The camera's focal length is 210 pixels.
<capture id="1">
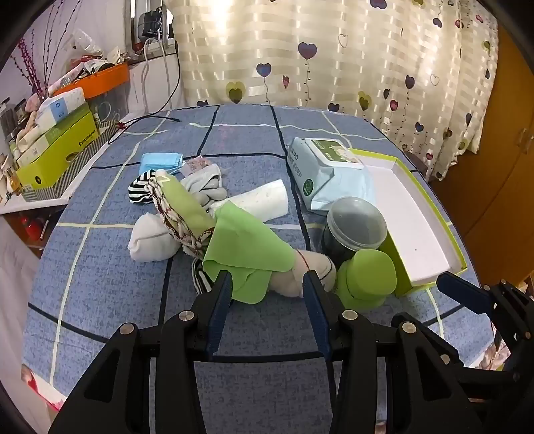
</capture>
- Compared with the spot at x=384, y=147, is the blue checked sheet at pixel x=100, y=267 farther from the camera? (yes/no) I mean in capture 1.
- No
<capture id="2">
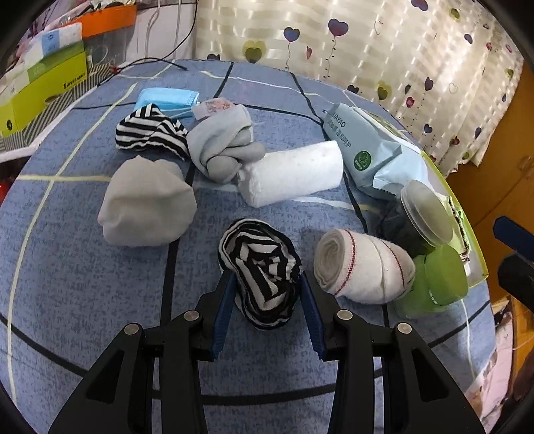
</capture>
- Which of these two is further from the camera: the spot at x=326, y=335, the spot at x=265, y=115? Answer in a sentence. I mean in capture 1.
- The spot at x=265, y=115, it's more distant.
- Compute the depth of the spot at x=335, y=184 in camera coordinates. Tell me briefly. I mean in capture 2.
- Maybe 0.191 meters.
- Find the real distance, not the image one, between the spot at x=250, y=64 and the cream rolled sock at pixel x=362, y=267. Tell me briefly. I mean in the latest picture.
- About 0.555 meters.
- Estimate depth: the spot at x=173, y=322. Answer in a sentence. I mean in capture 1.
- I'd estimate 0.071 meters.
